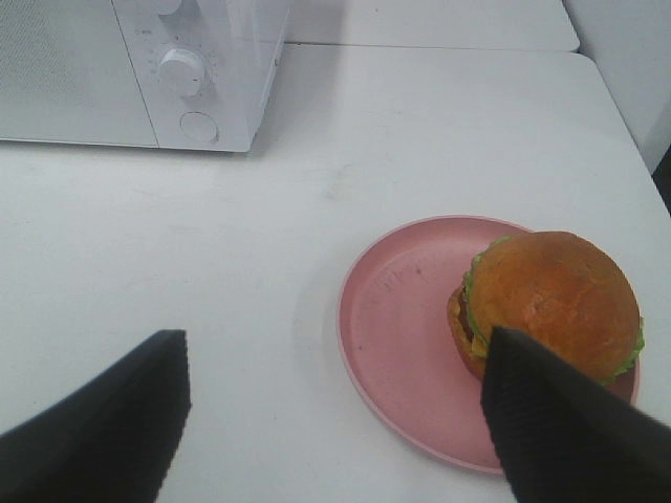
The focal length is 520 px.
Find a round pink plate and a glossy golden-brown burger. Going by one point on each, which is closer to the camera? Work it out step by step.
Round pink plate: pixel (404, 315), depth ≈ 41.2 cm
Glossy golden-brown burger: pixel (550, 304), depth ≈ 29.5 cm
Comparison: 29.5 < 41.2
Closer to the camera: glossy golden-brown burger
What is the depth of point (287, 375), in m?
0.381
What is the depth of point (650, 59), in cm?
54.7
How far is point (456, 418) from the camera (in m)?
0.356
